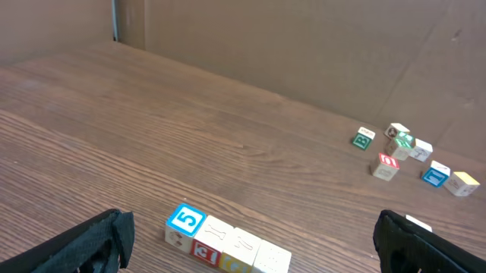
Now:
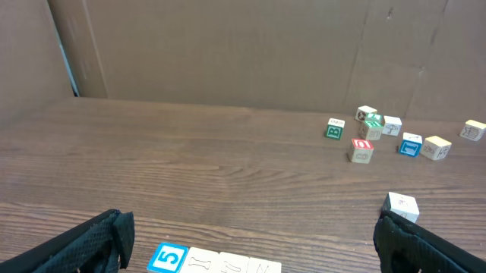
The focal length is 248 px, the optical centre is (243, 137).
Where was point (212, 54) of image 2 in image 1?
[260, 32]
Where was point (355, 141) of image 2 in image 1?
[382, 156]
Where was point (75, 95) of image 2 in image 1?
[114, 39]
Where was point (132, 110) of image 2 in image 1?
[168, 68]
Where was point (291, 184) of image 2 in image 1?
[309, 181]
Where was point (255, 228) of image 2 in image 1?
[268, 213]
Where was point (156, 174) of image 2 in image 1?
[183, 137]
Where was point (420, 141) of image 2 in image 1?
[447, 173]
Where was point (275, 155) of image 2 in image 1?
[299, 149]
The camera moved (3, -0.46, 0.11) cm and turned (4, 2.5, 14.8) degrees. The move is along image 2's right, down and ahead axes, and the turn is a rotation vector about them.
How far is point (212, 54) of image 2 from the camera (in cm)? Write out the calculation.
Same point in image 1: (260, 32)
Lens distortion: small
With the camera's turn undone = (260, 32) rotated by (-4, -2.5, -14.8) degrees = (225, 52)
Shift in x = 225 - 212 = 13 px
Pixels from centre = 225 - 243 = -18 px
Depth = (focal length * move right - pixels from centre * move ahead) / shift = (248 * 3 - (-18) * 0.11) / 13 = (744 - (-1.98)) / 13 = 745.98 / 13 = 57.4 cm
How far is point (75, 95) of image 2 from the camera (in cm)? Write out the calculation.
Same point in image 1: (114, 39)
Lens distortion: small
With the camera's turn undone = (114, 39) rotated by (-4, -2.5, -14.8) degrees = (84, 93)
Shift in x = 84 - 75 = 9 px, too small to triangulate
Depth: about 68.6 cm
